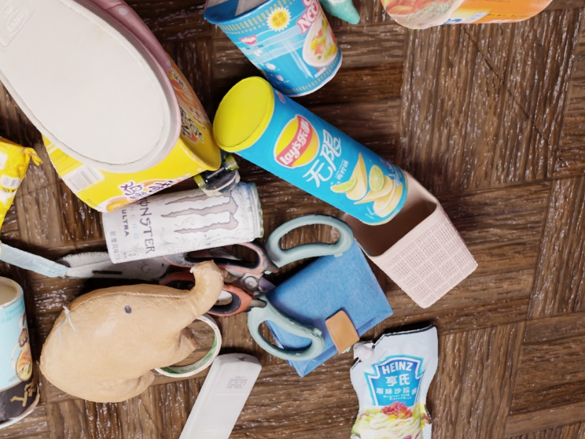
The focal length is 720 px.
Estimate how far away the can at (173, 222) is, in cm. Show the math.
Edges: (104, 234), (261, 209)
True span across the line of sight ≈ 15.1 cm
Span in pixels = √((261 − 104)² + (234 − 209)²) = 159 px
Depth = focal length × true span / span in pixels = 720 × 15.1 / 159 = 68.4 cm
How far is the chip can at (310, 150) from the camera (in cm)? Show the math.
Edges: (220, 103), (406, 199)
True span across the line of sight ≈ 20.1 cm
Span in pixels = √((406 − 220)² + (199 − 103)²) = 209 px
Depth = focal length × true span / span in pixels = 720 × 20.1 / 209 = 69.2 cm
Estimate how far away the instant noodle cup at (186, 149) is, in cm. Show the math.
Edges: (65, 184), (201, 103)
True span across the line of sight ≈ 13.9 cm
Span in pixels = √((201 − 65)² + (184 − 103)²) = 158 px
Depth = focal length × true span / span in pixels = 720 × 13.9 / 158 = 63.3 cm
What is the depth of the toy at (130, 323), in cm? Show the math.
Edges: (41, 350), (214, 304)
True span across the line of sight ≈ 17.6 cm
Span in pixels = √((214 − 41)² + (350 − 304)²) = 179 px
Depth = focal length × true span / span in pixels = 720 × 17.6 / 179 = 70.8 cm
